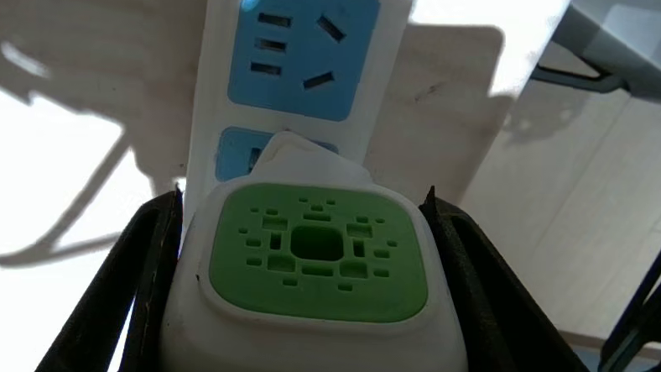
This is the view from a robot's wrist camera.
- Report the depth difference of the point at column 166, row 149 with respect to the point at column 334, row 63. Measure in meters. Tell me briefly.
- 0.03 m more distance.
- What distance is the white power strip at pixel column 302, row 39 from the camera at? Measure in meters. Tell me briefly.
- It's about 0.16 m away.
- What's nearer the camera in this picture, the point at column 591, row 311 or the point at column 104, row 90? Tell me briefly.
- The point at column 104, row 90 is closer.
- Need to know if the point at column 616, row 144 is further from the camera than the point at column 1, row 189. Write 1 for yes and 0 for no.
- 1
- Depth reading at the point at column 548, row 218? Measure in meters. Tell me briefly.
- The depth is 1.30 m.
